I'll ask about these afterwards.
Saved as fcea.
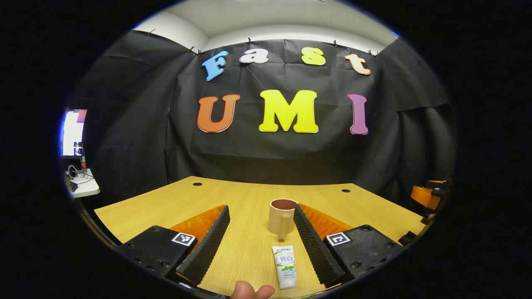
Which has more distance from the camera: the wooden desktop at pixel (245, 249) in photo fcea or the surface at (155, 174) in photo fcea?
the surface at (155, 174) in photo fcea
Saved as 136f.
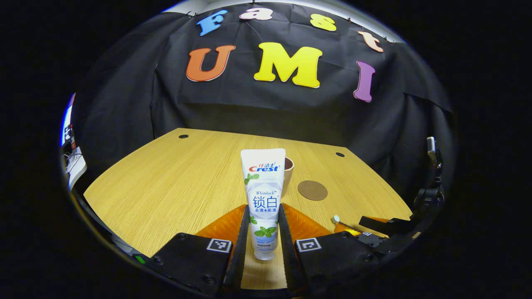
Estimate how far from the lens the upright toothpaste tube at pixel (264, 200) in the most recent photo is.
roughly 0.120 m
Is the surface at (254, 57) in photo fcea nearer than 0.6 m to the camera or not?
no
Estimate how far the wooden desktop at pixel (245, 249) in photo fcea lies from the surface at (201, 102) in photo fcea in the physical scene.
roughly 1.000 m
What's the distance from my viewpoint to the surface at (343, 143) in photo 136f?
roughly 0.685 m
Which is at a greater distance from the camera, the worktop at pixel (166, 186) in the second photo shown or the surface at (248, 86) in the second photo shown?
the surface at (248, 86) in the second photo shown
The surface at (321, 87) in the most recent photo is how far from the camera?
roughly 0.561 m
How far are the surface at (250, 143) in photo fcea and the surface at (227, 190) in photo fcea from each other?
roughly 0.332 m
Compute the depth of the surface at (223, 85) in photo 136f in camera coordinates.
roughly 0.580 m
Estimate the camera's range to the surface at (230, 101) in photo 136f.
roughly 0.617 m
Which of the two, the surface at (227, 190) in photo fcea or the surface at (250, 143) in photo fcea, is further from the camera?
the surface at (250, 143) in photo fcea
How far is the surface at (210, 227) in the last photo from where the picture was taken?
roughly 0.087 m
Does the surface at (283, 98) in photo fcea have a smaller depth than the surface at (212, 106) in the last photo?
no
